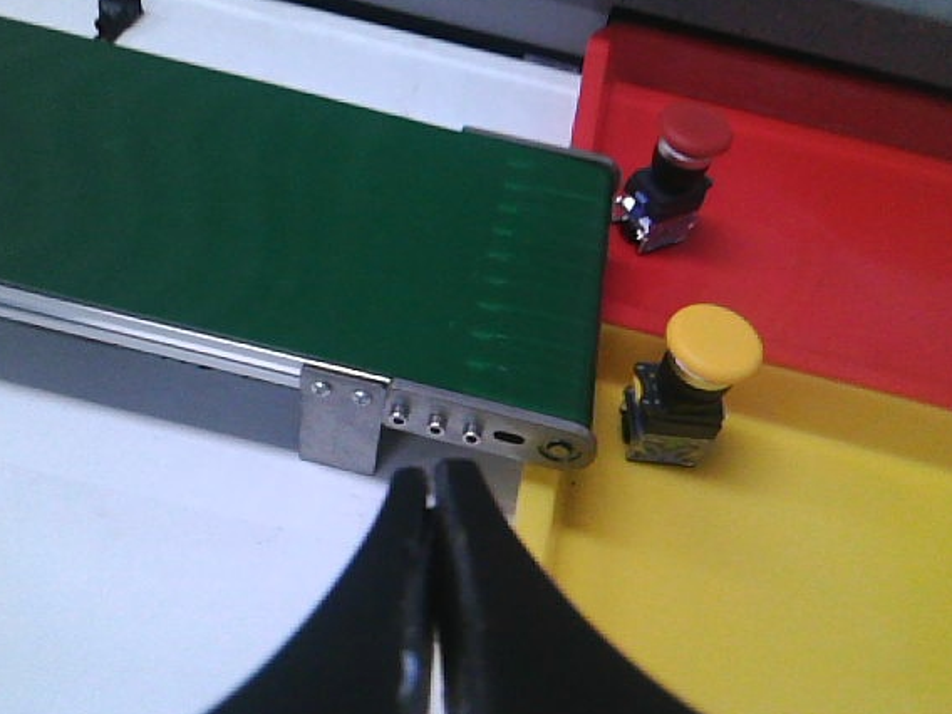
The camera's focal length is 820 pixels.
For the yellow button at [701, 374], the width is 36 mm.
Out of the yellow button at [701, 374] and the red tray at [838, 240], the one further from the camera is the red tray.
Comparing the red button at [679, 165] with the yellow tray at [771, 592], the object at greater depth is the red button.
